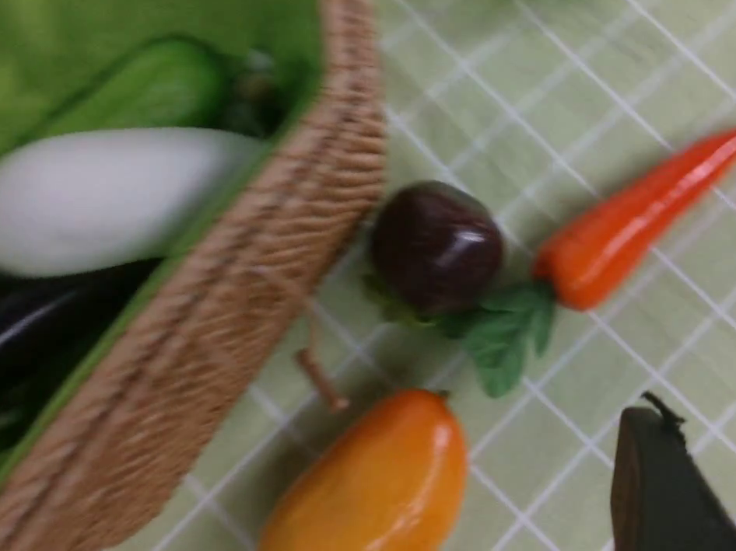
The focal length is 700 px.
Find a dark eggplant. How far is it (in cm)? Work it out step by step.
Position in the image: (19, 333)
Edge pixels: (19, 284), (63, 349)
Apparent size = √((63 - 19)² + (349 - 284)²) = 78 px
True size ≈ 3.3 cm
Depth = focal length × true size / apparent size = 700 × 3.3 / 78 = 29.6 cm
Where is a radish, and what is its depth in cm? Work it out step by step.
Position in the image: (89, 197)
Edge pixels: (103, 129), (125, 262)
Apparent size = √((125 - 103)² + (262 - 129)²) = 135 px
True size ≈ 5.2 cm
Depth = focal length × true size / apparent size = 700 × 5.2 / 135 = 27.0 cm
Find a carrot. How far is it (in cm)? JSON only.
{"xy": [634, 217], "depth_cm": 34.5}
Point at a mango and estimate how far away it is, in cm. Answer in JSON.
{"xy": [377, 481], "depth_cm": 28.7}
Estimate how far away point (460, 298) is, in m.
0.321
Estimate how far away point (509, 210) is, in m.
0.377
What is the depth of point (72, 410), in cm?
22.3
